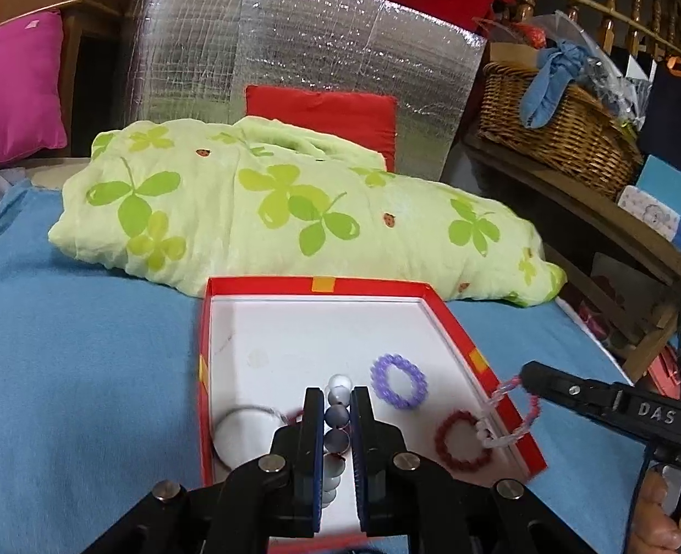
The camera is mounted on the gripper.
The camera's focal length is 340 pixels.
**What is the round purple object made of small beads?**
A beaded bracelet

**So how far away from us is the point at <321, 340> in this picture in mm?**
327

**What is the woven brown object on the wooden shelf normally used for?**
Storing or carrying things

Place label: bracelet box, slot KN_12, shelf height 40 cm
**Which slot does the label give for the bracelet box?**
The label gives slot KN_12.

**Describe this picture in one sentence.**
Black gripper jaws reach over a shallow red-edged box holding several bracelets, set on a blue bed cover in front of a leaf-patterned bundle of fabric.

